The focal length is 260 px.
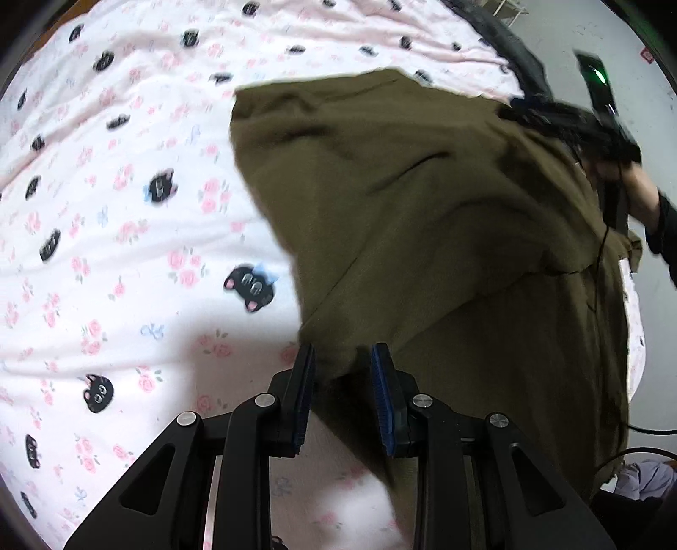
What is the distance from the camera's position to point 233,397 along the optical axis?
0.424 feet

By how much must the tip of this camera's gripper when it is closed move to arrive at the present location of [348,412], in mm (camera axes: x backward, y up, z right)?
(-6, -37, 6)

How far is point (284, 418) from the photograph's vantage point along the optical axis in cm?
7.2

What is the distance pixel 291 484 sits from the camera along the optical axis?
11.9cm

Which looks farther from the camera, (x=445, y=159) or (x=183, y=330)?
(x=445, y=159)

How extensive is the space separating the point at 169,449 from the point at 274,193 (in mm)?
149

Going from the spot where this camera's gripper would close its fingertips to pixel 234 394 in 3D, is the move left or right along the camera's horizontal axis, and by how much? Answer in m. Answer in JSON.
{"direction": "left", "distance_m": 0.059}

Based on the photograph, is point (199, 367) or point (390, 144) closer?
point (199, 367)

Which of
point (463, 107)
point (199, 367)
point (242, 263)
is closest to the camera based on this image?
point (199, 367)

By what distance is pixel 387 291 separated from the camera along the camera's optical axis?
0.149 m

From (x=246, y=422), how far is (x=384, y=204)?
146 mm

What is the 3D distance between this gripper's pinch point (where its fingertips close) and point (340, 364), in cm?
1.0

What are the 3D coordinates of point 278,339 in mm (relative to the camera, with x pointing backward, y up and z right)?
(-145, -31, -35)

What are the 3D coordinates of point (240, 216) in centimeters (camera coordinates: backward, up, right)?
(-16.3, 4.7, -6.6)

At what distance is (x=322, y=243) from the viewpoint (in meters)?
0.150

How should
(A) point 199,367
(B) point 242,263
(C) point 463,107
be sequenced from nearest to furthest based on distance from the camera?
(A) point 199,367 → (B) point 242,263 → (C) point 463,107

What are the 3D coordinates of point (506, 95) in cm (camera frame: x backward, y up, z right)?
(-37.7, 43.1, 37.7)

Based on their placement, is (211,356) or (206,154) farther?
(206,154)

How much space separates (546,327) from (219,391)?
0.250 m

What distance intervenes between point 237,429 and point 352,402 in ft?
0.290

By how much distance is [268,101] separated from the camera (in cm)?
15.4

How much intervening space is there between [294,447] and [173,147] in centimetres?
23.4

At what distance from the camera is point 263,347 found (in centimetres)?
14.2

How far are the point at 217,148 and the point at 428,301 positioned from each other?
199 mm

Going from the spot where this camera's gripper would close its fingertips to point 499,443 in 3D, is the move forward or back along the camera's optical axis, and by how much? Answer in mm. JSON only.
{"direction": "back", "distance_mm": 76}

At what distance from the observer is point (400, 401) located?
7.9 cm

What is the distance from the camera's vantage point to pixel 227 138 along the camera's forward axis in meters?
0.181
